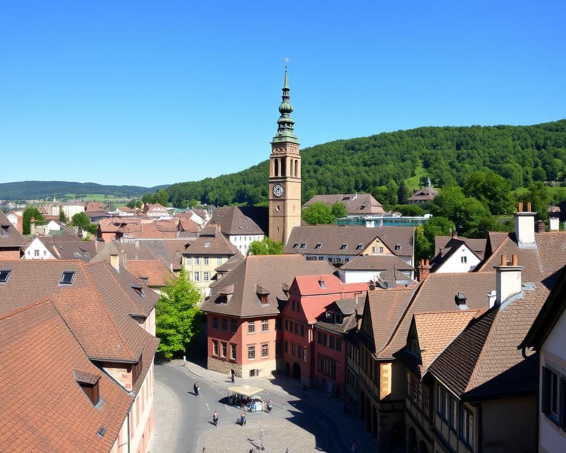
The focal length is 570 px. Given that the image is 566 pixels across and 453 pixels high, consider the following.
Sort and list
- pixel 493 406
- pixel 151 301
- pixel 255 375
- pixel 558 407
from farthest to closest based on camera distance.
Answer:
pixel 255 375 > pixel 151 301 > pixel 493 406 > pixel 558 407

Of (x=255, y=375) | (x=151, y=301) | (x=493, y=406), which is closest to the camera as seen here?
(x=493, y=406)

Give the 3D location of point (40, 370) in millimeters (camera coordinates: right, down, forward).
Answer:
(-7809, 4651, 18375)

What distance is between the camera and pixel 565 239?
108ft

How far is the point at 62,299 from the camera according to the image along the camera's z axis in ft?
88.4

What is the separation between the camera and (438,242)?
78938mm

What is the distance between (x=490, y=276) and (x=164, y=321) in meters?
31.9

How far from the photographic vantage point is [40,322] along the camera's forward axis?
21.5 metres

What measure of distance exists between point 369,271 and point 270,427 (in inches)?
1175

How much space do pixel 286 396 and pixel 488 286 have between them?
2074 centimetres

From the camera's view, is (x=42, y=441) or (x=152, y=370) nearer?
(x=42, y=441)

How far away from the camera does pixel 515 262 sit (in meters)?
23.5

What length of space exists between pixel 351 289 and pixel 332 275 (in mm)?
2273

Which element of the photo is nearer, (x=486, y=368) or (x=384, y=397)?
(x=486, y=368)

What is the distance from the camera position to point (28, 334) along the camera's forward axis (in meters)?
19.6

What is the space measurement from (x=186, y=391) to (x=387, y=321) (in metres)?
21.2

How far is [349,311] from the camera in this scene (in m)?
44.8

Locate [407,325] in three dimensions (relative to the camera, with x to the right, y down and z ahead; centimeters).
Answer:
(698, 555, 3203)

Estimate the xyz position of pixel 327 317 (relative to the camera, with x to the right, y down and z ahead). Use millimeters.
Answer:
(3706, 7583, 47406)

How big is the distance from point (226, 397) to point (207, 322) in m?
9.95

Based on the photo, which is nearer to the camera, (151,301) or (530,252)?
(530,252)

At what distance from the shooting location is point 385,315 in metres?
33.7

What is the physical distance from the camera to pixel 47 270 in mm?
29125
